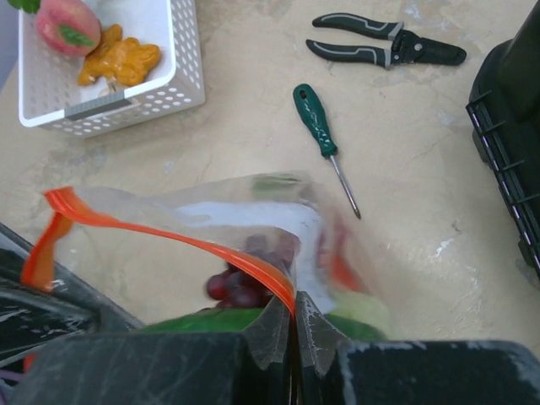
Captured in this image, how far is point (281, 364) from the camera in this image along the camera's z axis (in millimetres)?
74

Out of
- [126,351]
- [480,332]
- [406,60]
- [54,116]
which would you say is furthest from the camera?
[54,116]

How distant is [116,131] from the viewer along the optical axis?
50.9 cm

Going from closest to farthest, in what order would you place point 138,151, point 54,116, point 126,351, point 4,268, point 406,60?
1. point 126,351
2. point 4,268
3. point 406,60
4. point 54,116
5. point 138,151

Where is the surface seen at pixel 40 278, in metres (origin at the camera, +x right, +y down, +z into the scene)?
(-0.115, 0.038, 0.191)

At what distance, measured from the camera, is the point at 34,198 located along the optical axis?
0.538 m

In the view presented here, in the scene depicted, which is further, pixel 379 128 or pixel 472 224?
pixel 379 128

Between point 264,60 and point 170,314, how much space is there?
0.325 meters

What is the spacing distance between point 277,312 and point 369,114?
335mm

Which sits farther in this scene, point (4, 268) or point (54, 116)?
point (54, 116)

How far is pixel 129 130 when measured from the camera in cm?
50.3

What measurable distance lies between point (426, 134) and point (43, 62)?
0.484m

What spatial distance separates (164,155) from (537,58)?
15.83 inches

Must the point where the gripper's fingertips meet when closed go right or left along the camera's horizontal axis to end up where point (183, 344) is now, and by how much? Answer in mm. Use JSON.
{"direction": "left", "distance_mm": 17}

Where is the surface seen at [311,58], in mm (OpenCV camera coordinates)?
(50, -171, 433)

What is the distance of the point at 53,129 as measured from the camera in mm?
470

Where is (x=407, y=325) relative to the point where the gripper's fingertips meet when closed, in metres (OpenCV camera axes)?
(0.126, 0.083, 0.203)

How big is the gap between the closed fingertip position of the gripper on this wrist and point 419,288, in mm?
253

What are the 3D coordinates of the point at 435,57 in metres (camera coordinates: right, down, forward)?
(0.177, -0.154, 0.377)

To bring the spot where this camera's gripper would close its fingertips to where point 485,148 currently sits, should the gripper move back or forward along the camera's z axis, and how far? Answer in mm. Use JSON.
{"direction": "forward", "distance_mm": 110}

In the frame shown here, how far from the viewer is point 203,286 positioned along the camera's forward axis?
1.405ft

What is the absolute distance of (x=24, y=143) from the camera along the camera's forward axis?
56.2 centimetres

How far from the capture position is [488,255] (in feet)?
1.100

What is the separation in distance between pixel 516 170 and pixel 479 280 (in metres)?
0.138

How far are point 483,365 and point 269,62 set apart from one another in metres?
0.460

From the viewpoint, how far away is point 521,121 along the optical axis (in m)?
0.231

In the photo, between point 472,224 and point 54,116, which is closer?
point 472,224
